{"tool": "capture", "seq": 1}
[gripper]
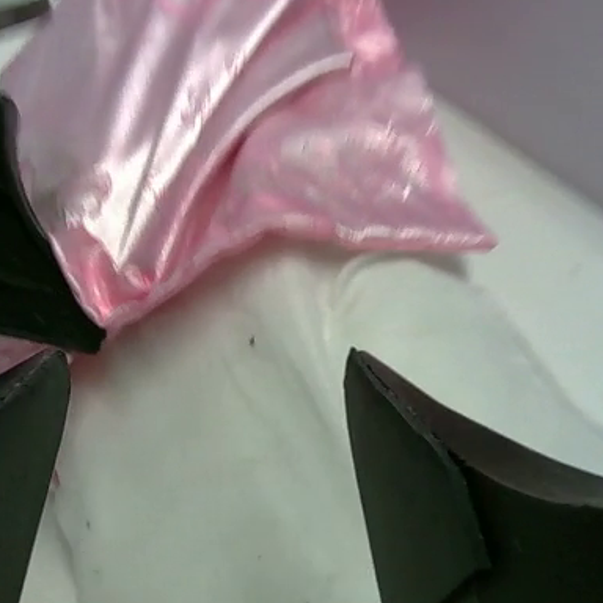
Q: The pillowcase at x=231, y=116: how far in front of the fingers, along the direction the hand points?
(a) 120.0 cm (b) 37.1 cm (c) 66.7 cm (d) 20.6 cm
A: (d) 20.6 cm
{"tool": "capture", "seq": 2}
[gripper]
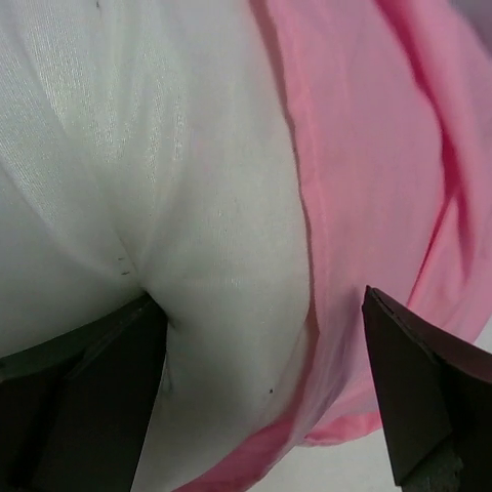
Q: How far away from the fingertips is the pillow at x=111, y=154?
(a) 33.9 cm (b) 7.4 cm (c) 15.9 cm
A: (b) 7.4 cm
